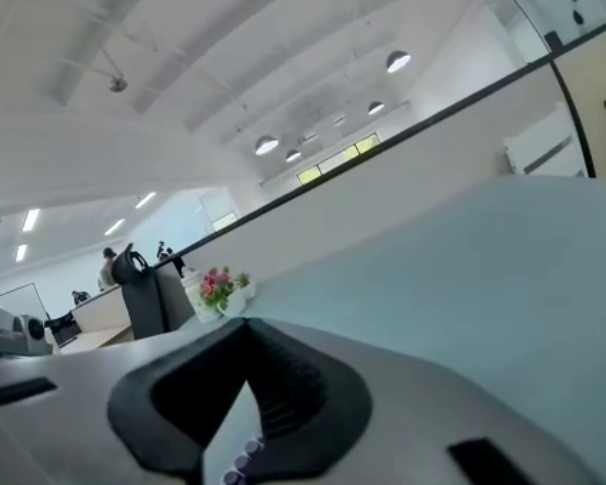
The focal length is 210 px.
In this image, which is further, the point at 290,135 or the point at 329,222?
the point at 290,135

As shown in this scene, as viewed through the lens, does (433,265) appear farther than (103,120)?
No

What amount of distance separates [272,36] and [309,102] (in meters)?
2.733

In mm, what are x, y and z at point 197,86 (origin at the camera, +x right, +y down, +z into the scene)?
(-1706, -2674, 2789)

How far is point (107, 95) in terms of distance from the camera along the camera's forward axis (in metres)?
1.752

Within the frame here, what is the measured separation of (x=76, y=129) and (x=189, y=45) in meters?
1.971

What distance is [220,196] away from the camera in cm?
510.2

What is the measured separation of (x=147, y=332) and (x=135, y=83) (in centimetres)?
336.0

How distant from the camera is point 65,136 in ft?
4.438

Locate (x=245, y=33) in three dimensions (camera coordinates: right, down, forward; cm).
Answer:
(-71.0, -315.5, 227.9)

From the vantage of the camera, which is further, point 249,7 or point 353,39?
point 353,39

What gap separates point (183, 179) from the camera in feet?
11.237

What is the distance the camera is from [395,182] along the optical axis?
65.5 centimetres

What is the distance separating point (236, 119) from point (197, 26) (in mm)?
2616

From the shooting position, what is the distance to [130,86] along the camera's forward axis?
6.355ft

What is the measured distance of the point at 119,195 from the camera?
220.8cm

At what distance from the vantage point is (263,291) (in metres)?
0.718

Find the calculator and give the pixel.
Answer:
(237, 471)
